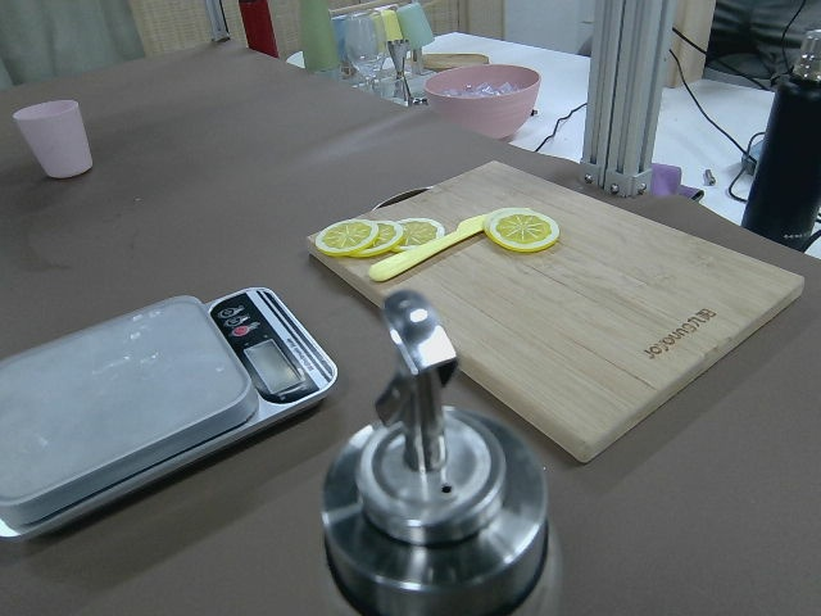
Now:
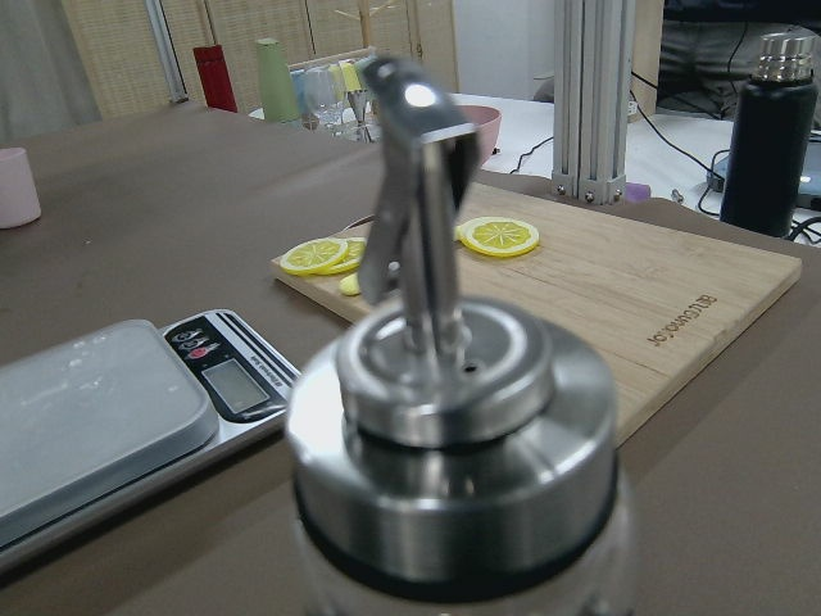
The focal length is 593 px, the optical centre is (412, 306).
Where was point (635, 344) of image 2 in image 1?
[632, 355]
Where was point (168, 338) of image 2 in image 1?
[214, 314]
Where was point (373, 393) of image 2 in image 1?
[379, 502]
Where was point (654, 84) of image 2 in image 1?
[703, 47]
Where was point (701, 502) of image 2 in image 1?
[667, 507]
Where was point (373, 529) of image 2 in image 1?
[376, 589]
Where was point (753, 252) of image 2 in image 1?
[760, 266]
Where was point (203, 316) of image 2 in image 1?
[245, 293]
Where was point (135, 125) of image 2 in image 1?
[178, 66]
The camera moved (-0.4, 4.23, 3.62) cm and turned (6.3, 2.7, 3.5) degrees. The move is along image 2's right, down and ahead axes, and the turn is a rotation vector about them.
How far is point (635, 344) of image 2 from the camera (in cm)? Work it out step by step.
In image 1: (632, 355)
Lens distortion: small
Corrected for the turn = (632, 355) rotated by (-6.3, -2.7, -3.5) degrees = (608, 407)
Parallax in y = 407 - 344 = 63 px
Pixels from centre = 407 - 306 = 101 px
Depth = (focal length * move down - pixels from centre * move ahead) / parallax = (593 * 4.23 - 101 * 3.62) / 63 = (2508.39 - 365.62) / 63 = 2142.77 / 63 = 34.0 cm
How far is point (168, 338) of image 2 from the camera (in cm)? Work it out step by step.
In image 1: (214, 314)
Lens distortion: small
Corrected for the turn = (214, 314) rotated by (-6.3, -2.7, -3.5) degrees = (183, 394)
Parallax in y = 394 - 338 = 56 px
Pixels from centre = 394 - 306 = 88 px
Depth = (focal length * move down - pixels from centre * move ahead) / parallax = (593 * 4.23 - 88 * 3.62) / 56 = (2508.39 - 318.56) / 56 = 2189.83 / 56 = 39.1 cm
